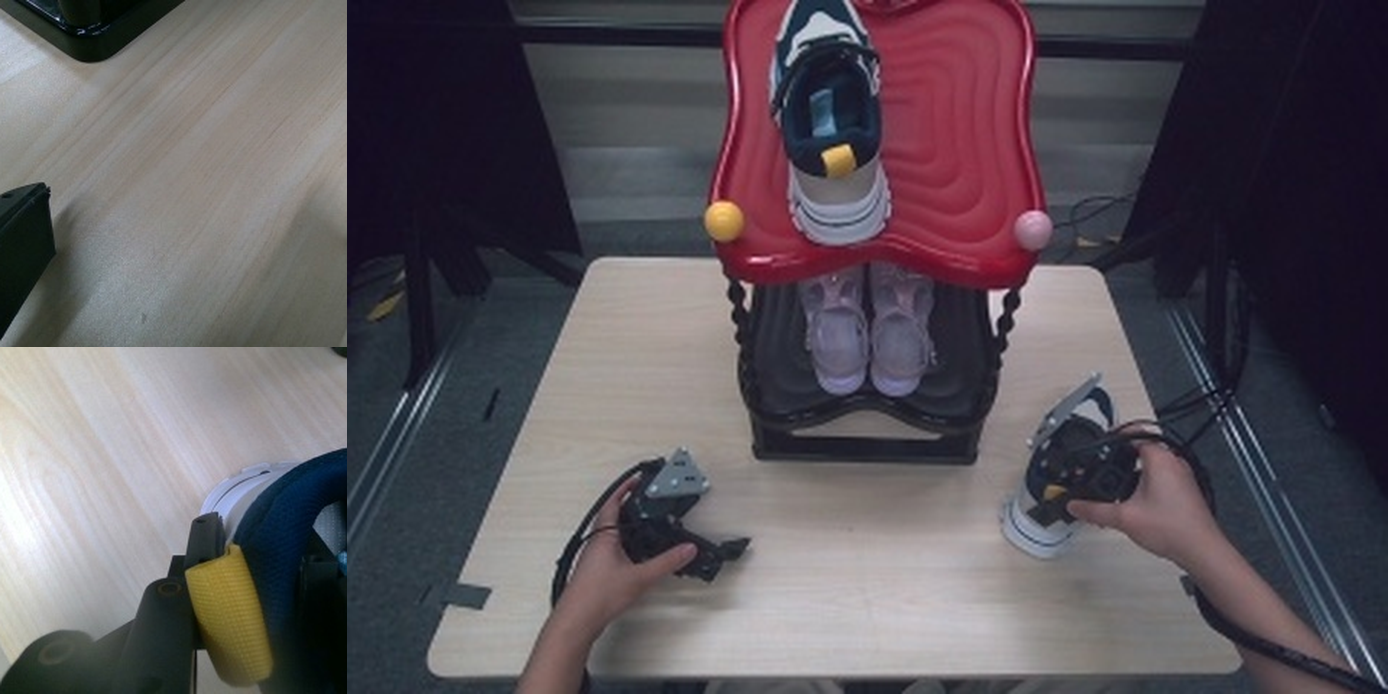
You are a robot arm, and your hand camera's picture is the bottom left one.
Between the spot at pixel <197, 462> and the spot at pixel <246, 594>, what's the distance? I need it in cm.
About 10.4cm.
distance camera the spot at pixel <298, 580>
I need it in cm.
About 7.4cm.
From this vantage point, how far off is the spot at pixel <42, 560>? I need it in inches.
About 7.2in.
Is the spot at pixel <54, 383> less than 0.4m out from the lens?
Yes.
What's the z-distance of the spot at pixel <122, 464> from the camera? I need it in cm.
About 17.2cm.
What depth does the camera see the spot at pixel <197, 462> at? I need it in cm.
About 16.3cm.
